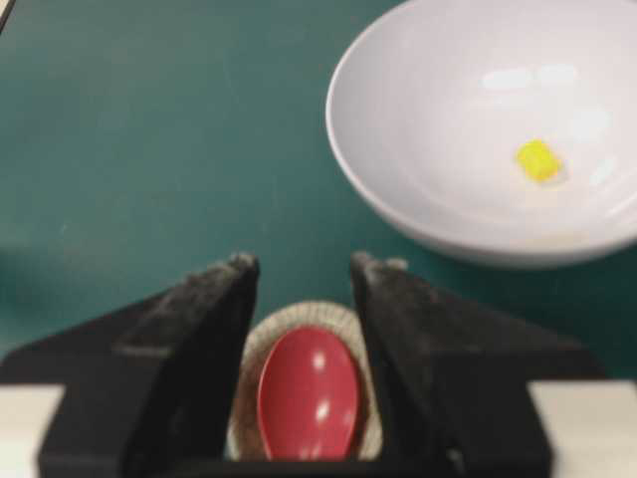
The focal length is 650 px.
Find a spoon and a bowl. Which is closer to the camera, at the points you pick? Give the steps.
Spoon: pixel (309, 385), depth ≈ 24.6 cm
Bowl: pixel (445, 87), depth ≈ 31.6 cm
Depths: 24.6 < 31.6
Closer to the camera: spoon
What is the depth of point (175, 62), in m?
0.413
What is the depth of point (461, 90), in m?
0.318
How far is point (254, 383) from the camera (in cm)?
25.2
